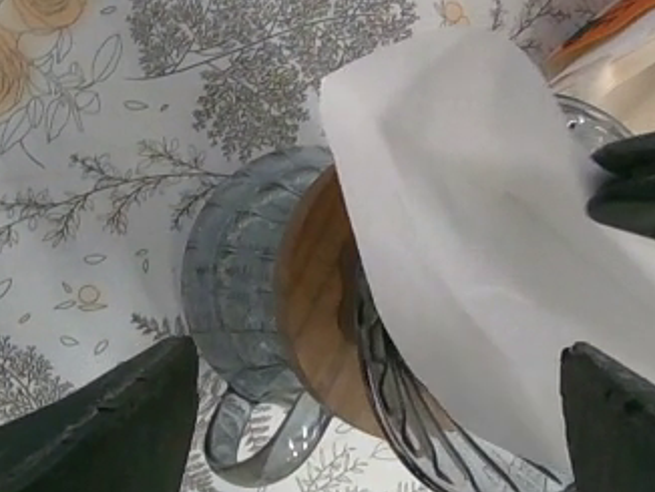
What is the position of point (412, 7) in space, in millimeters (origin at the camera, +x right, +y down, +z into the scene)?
(40, -112, 367)

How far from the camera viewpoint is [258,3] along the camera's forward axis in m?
0.335

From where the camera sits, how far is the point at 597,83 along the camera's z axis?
0.347 metres

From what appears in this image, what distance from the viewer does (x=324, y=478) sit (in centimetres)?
35.8

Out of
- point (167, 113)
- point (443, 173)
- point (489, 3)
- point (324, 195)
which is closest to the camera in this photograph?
point (443, 173)

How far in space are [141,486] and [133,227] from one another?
0.688 feet

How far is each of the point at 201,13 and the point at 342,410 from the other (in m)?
0.178

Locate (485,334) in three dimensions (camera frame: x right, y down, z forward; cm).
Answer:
(2.9, 1.6, 14.4)

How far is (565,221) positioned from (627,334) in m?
0.027

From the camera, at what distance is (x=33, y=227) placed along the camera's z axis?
303mm

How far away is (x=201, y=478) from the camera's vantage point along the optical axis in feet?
1.096

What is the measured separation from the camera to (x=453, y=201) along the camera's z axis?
138mm

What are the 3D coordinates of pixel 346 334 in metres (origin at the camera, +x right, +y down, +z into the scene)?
(0.006, 0.027, 0.240)

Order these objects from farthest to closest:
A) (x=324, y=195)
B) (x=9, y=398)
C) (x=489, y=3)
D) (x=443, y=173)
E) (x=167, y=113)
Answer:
1. (x=489, y=3)
2. (x=167, y=113)
3. (x=9, y=398)
4. (x=324, y=195)
5. (x=443, y=173)

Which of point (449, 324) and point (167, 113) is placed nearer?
point (449, 324)

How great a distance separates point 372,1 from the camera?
1.173 feet

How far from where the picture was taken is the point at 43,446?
0.093m

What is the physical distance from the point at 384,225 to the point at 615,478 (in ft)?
0.186

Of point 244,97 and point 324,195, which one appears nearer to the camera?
point 324,195

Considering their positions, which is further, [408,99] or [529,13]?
[529,13]

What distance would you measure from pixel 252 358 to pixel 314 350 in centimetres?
5.7

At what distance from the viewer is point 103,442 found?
0.337ft
